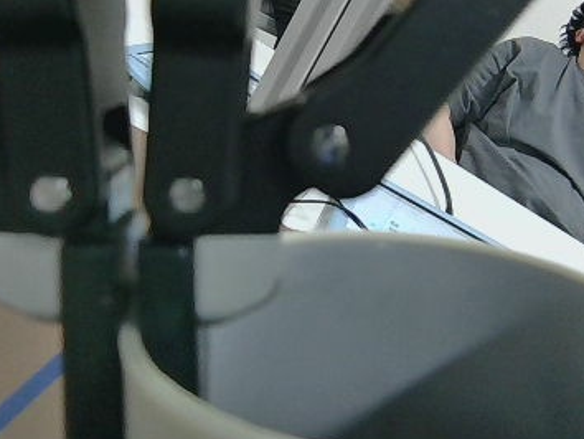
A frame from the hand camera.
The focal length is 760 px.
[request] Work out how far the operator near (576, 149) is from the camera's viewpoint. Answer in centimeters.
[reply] 156 centimeters
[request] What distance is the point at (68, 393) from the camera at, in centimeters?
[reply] 12 centimeters
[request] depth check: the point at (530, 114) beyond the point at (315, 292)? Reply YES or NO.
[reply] YES
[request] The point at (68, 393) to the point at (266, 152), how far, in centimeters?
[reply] 5 centimeters
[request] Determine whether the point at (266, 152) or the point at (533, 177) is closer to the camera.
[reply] the point at (266, 152)
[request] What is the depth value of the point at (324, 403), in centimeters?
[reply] 17 centimeters
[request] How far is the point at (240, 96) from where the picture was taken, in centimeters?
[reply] 10 centimeters
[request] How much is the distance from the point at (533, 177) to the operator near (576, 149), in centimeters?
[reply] 13 centimeters
